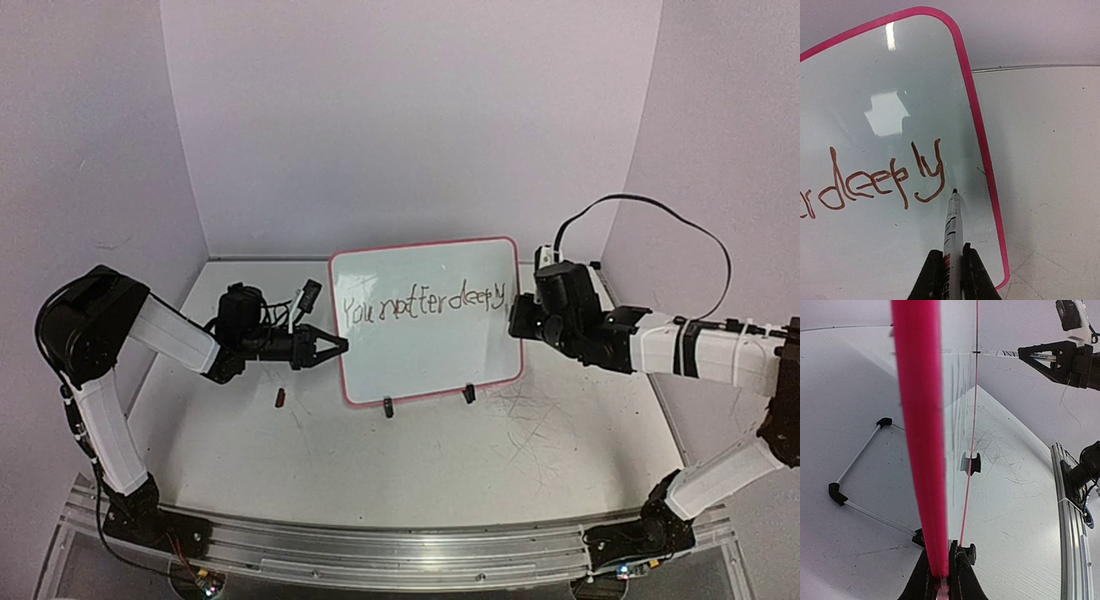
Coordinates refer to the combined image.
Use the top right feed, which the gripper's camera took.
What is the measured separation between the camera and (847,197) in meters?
0.156

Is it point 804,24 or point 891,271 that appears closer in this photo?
point 891,271

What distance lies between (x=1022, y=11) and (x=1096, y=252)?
45.0cm

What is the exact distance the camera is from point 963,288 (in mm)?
71

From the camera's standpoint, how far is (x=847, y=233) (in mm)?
169

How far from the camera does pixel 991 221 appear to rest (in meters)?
0.169

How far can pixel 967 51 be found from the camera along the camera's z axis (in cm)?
46.0

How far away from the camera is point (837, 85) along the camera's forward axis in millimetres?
128

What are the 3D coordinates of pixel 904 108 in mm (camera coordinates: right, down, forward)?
(-30, -27, 137)

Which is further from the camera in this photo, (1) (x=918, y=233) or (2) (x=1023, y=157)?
(2) (x=1023, y=157)

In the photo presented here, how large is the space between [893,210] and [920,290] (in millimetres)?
104

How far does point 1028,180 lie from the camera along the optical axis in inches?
11.76

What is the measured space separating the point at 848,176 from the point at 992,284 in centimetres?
12.8

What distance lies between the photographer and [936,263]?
8.2 cm

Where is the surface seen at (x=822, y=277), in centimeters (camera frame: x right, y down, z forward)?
(-15.1, 15.1, 19.3)

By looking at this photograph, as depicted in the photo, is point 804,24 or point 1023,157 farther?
point 804,24

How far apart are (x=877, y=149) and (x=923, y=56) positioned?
7.0cm
